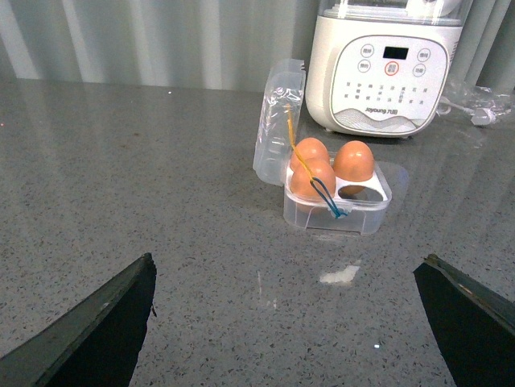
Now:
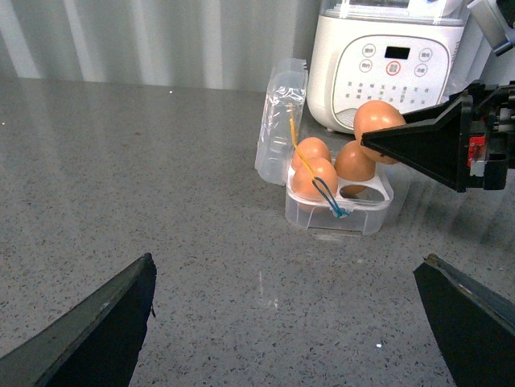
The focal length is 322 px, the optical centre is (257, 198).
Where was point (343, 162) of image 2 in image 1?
[341, 162]
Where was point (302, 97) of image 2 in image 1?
[299, 98]
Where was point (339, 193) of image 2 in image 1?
[337, 194]
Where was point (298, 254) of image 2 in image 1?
[297, 254]
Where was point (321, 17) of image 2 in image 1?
[319, 17]
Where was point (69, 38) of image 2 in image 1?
[68, 39]
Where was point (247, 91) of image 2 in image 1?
[246, 91]
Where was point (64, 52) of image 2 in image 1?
[63, 53]
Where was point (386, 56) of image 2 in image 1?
[385, 56]
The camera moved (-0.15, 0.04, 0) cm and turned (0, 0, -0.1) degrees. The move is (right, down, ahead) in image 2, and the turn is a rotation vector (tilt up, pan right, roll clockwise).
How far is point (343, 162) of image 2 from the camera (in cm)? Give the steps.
In image 1: (341, 162)
Lens distortion: small
Corrected for the turn = (341, 162) rotated by (0, 0, 0.1) degrees = (341, 162)
Disparity in x = 341 − 343 = -2 px, too small to triangulate
Depth ≈ 32.0 cm
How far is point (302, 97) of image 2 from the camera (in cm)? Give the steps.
In image 1: (299, 98)
Lens distortion: small
Corrected for the turn = (299, 98) rotated by (0, 0, 0.1) degrees = (299, 98)
Disparity in x = 299 − 302 = -3 px, too small to triangulate
Depth ≈ 23.6 cm
